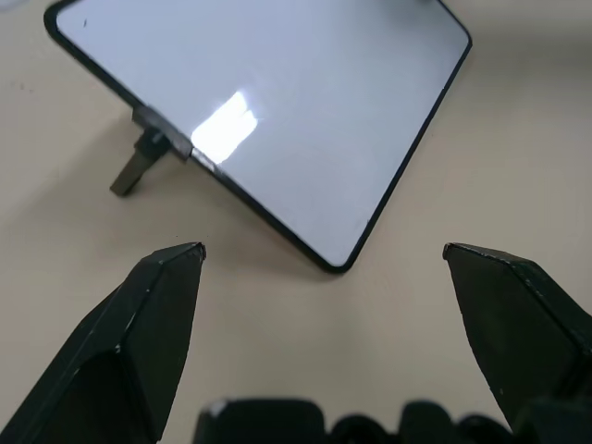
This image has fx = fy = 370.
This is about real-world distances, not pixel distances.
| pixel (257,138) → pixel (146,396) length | 6 inches. |
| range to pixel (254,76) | 8 inches. |
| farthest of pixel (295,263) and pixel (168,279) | Pixel (295,263). |
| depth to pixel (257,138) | 8 inches. |
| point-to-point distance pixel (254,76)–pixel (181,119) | 2 inches. |
